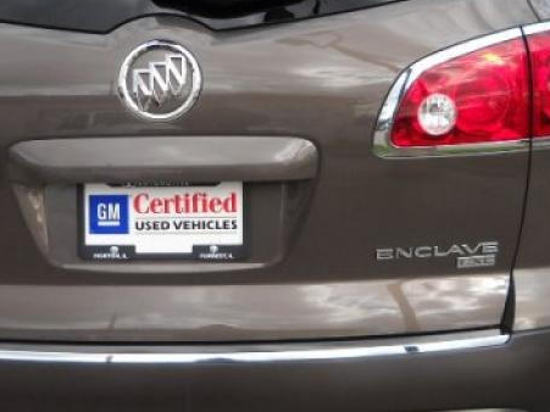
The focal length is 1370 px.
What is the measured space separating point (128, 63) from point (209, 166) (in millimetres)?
265

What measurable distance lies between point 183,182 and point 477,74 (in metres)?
0.65

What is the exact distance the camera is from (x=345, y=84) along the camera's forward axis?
9.24 feet

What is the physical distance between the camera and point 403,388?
285 centimetres

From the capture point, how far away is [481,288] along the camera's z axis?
2924 millimetres

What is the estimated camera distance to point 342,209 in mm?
2854

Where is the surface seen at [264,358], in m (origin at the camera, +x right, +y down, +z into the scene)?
(-0.02, 0.31, 2.81)

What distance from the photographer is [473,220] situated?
2.91 meters

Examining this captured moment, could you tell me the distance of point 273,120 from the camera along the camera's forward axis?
2800 millimetres

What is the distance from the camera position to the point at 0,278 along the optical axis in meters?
2.85

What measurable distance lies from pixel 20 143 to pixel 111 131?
0.20 m

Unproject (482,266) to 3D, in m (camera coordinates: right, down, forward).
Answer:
(0.43, 0.12, 2.93)

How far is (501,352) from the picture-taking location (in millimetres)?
2911

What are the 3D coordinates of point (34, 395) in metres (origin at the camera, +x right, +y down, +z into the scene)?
(-0.49, 0.39, 2.82)

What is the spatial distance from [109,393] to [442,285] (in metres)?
0.72

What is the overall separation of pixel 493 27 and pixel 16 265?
1.12 meters

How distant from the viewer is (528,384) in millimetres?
2954

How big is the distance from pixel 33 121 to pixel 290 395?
2.52 feet
